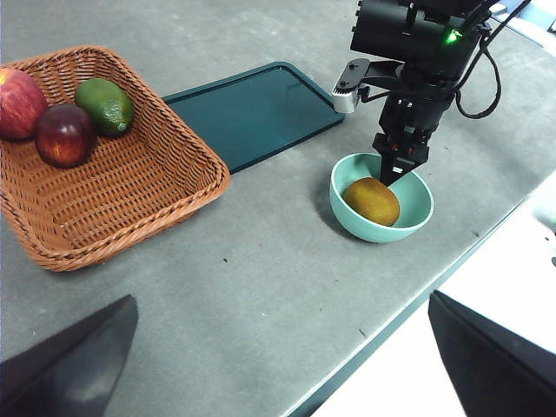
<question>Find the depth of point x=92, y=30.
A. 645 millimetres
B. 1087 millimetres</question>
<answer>A</answer>
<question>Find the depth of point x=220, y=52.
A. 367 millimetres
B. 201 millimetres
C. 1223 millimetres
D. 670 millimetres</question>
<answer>D</answer>
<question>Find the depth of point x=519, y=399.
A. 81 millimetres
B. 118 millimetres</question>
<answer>A</answer>
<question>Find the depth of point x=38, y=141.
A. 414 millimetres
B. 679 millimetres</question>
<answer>A</answer>
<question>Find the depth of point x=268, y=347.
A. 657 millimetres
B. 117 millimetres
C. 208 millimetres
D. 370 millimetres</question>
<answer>D</answer>
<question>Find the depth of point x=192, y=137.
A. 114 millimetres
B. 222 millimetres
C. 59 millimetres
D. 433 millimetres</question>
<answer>D</answer>
